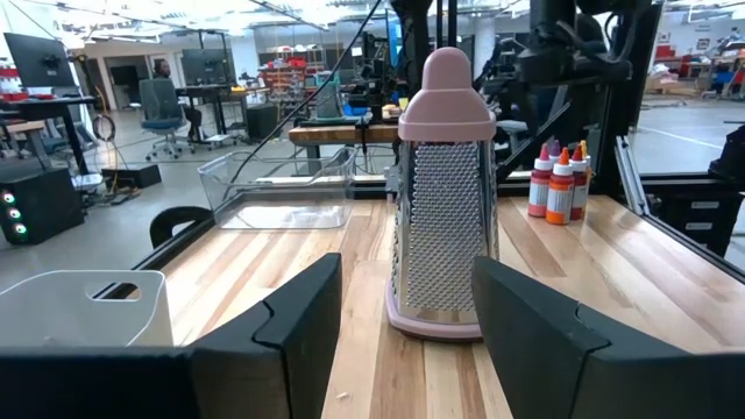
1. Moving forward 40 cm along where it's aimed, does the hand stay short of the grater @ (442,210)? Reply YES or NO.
NO.
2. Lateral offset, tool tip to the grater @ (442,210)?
Probably 47 mm right.
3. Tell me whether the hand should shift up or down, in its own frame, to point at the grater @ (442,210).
It's down in the gripper's frame.
